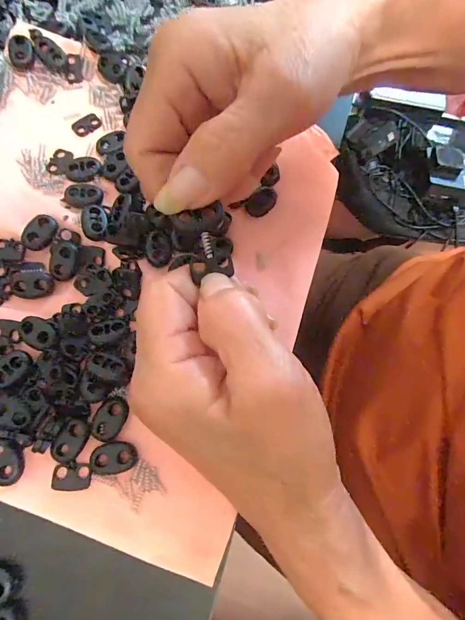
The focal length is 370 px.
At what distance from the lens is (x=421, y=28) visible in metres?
0.177

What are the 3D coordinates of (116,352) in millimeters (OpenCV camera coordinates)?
(-60, 22, 190)

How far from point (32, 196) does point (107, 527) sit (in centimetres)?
18.4

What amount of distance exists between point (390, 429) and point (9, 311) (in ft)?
0.850

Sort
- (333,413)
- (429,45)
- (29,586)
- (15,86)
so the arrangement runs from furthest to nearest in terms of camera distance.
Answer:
(333,413)
(15,86)
(429,45)
(29,586)

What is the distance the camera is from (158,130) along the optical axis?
14.0 centimetres

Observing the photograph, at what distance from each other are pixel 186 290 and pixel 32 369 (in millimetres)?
97

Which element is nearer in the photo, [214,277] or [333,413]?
[214,277]

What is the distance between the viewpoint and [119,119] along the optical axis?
24.1cm

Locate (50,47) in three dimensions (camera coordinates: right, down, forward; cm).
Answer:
(-11.8, -16.9, 23.7)

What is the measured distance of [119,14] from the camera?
0.871 feet

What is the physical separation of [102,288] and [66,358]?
0.139 ft

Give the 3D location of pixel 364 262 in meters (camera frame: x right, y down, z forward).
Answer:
(0.145, -0.052, 0.404)

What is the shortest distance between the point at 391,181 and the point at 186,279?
538 millimetres

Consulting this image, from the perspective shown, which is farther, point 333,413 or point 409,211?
point 409,211

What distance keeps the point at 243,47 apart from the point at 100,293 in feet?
0.440

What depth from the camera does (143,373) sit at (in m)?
0.128

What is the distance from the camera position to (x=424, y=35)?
0.591ft

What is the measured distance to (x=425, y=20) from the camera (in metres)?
0.174

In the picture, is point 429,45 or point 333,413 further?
point 333,413

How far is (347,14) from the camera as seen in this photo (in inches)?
5.78

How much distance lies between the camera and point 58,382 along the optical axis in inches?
7.20

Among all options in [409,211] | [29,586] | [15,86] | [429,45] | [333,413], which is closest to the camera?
[29,586]
